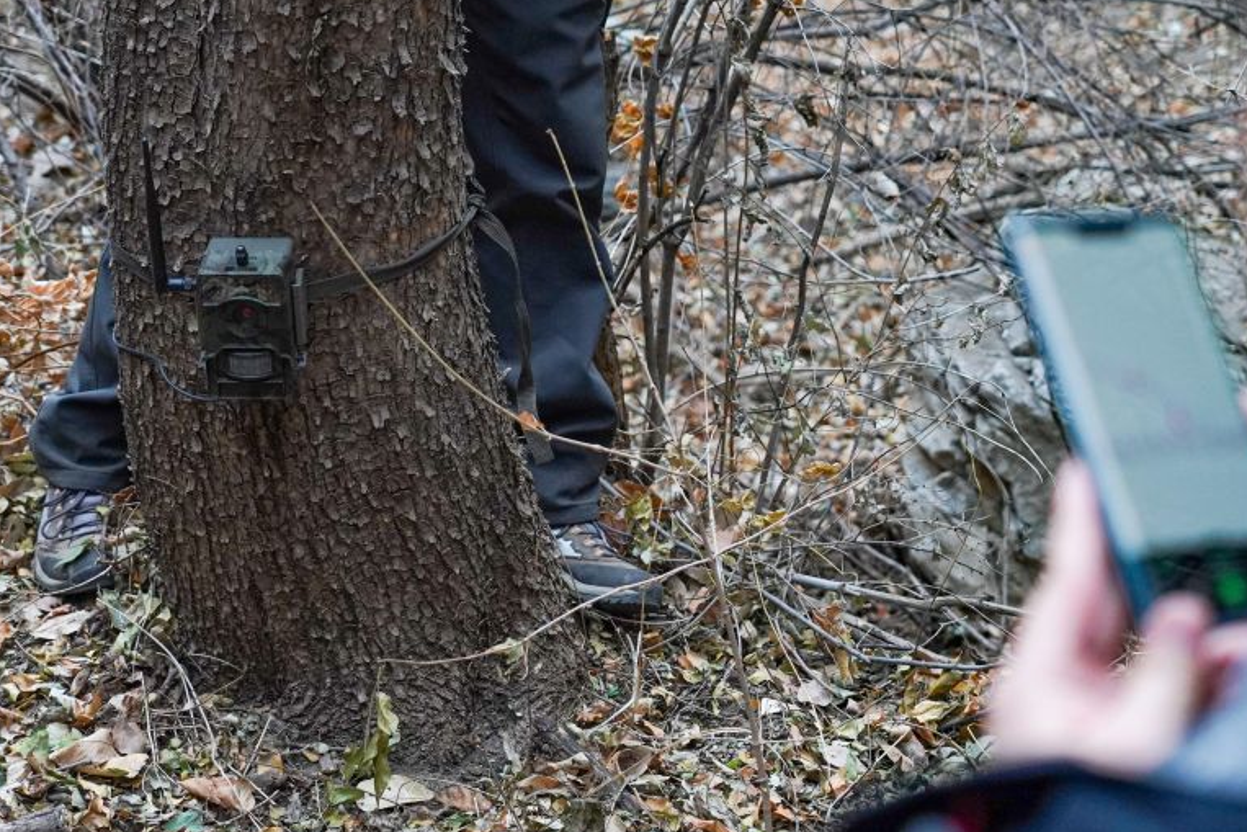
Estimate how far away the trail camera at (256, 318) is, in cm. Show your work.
Opposite edges: (249, 236), (249, 399)
True size ≈ 22.9 cm
Size in pixels = 399 − 236 = 163 px
Focal length ≈ 1540 px
Depth = focal length × true size / size in pixels = 1540 × 22.9 / 163 = 216.4 cm
